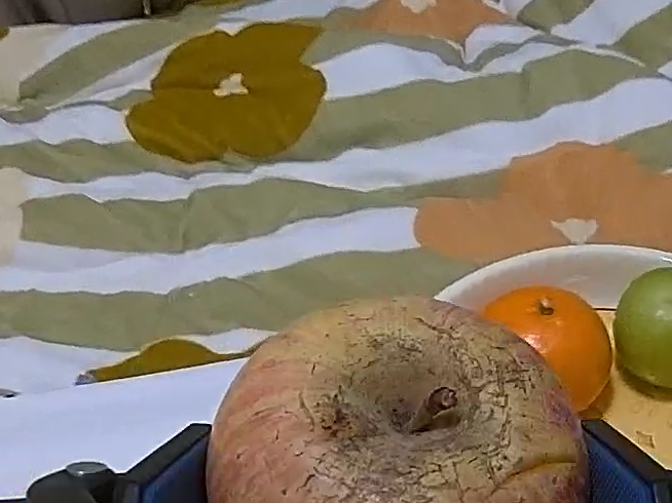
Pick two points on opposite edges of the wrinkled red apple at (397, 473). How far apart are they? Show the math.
Real size ≈ 6.3 cm
Edge pixels: (207, 473), (588, 473)
Size in the image = 588 − 207 = 381 px
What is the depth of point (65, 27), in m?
1.08
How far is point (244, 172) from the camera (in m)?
0.83
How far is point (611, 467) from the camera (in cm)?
11.9
